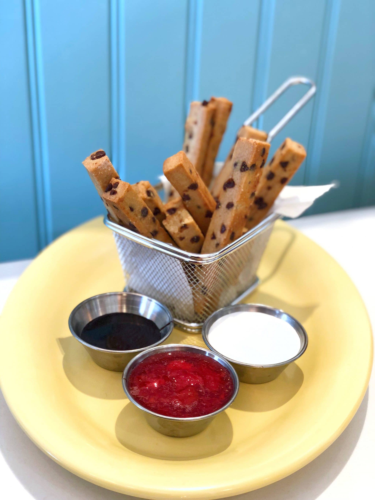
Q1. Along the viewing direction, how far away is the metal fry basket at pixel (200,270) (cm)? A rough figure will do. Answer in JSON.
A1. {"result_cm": 46}

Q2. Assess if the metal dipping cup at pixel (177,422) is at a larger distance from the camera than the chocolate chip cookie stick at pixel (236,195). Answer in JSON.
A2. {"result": false}

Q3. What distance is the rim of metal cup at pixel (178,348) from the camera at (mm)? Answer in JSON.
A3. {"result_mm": 422}

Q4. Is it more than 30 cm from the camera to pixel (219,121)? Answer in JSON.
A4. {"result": true}

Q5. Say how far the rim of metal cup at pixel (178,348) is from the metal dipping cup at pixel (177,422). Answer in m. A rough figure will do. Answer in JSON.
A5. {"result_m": 0.06}

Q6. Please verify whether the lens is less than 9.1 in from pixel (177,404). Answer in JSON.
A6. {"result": false}

